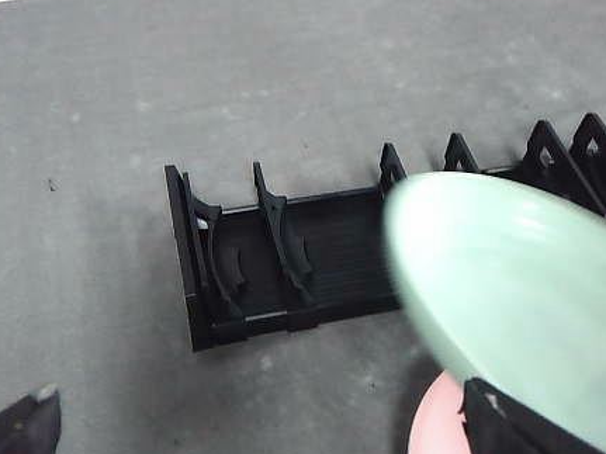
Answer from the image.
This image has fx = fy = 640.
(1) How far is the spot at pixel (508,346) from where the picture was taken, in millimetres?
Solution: 313 millimeters
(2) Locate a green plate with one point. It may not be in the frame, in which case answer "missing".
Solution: (549,318)
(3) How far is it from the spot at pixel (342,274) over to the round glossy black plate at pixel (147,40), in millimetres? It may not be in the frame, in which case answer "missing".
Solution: missing
